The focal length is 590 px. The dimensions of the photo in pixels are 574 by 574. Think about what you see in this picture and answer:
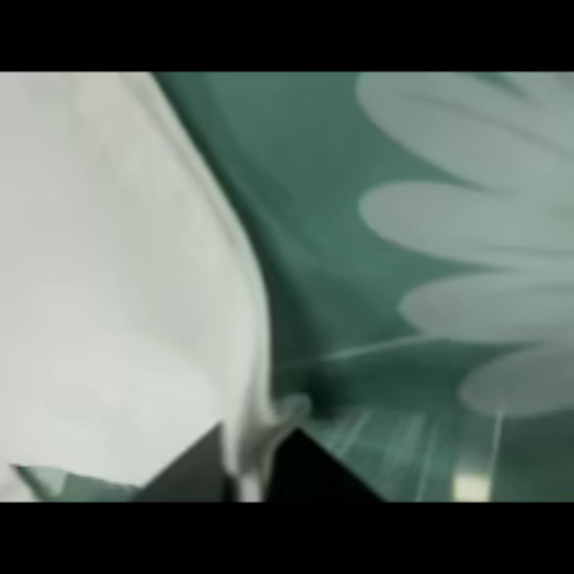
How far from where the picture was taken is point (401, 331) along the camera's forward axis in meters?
0.145

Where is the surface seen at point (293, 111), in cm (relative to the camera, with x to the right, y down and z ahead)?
(0.9, -4.2, 12.0)

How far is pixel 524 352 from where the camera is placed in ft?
0.420

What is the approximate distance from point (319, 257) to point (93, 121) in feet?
0.210

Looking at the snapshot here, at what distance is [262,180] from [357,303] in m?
0.038

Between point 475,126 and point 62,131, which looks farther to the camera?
point 62,131

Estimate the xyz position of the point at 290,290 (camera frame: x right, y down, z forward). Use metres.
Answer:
(0.011, -0.007, 0.153)

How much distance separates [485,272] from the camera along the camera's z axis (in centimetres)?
12.0

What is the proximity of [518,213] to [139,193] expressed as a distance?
88mm

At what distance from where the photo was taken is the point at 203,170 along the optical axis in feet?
0.452

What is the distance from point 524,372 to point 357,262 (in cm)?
4.4

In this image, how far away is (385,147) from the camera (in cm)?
11.4

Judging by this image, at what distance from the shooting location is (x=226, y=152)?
13.6cm

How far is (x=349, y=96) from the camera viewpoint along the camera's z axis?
0.364ft

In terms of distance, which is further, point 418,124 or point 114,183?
point 114,183

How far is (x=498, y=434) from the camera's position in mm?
150

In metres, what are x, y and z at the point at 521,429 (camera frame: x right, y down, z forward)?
(0.067, 0.027, 0.144)

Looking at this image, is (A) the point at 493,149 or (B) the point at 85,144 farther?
(B) the point at 85,144

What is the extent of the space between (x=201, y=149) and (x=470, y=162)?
6.1 centimetres

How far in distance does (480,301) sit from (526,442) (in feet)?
0.145

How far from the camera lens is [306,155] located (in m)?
0.126
